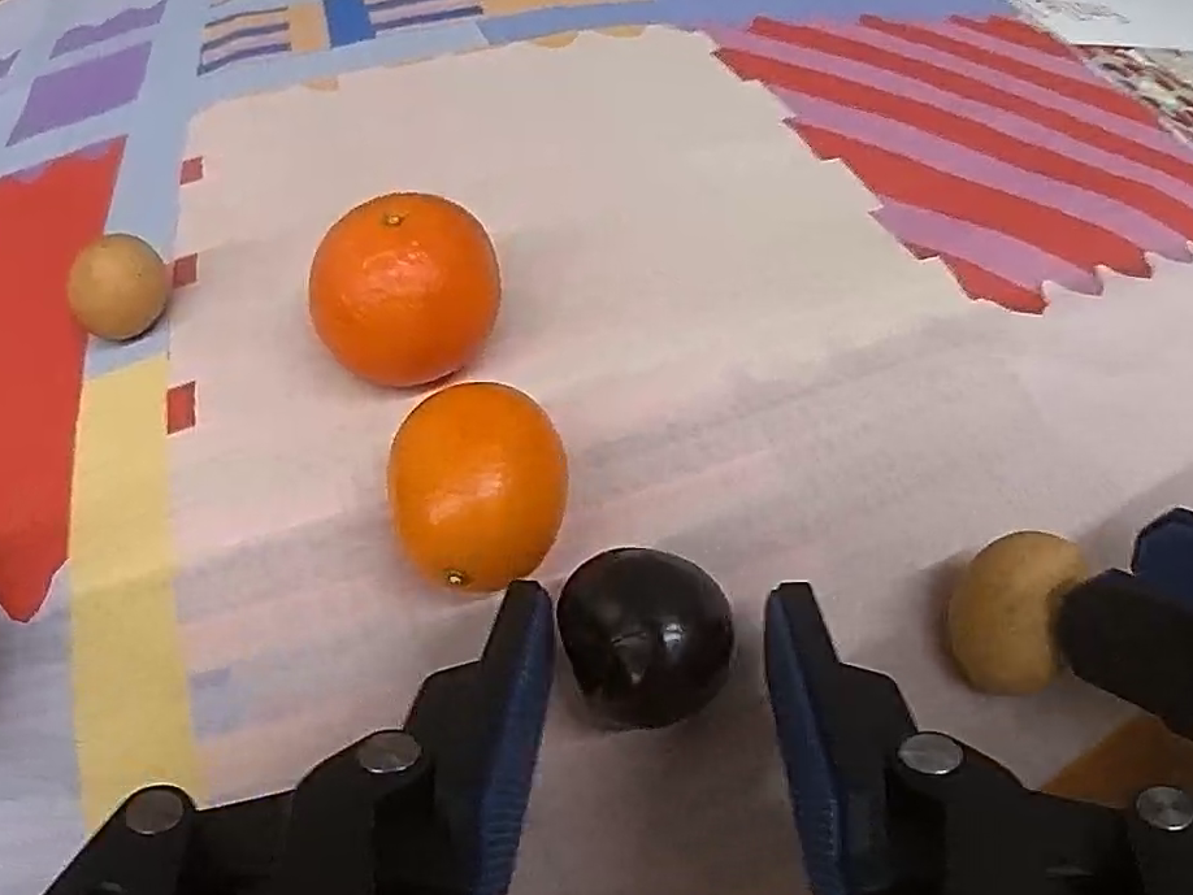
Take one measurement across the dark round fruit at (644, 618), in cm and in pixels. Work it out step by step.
Physical span ≈ 2.7 cm
Edges: (644, 548), (644, 726)
Apparent span = 726 - 548 = 178 px
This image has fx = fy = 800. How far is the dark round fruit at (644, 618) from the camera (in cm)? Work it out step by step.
Depth = focal length * physical span / apparent span = 800 * 2.7 / 178 = 12.1 cm
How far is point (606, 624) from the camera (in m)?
0.111
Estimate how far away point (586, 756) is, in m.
0.116
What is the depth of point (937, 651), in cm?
13.3
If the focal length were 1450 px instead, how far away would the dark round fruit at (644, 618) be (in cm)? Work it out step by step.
Depth = focal length * physical span / apparent span = 1450 * 2.7 / 178 = 22.0 cm
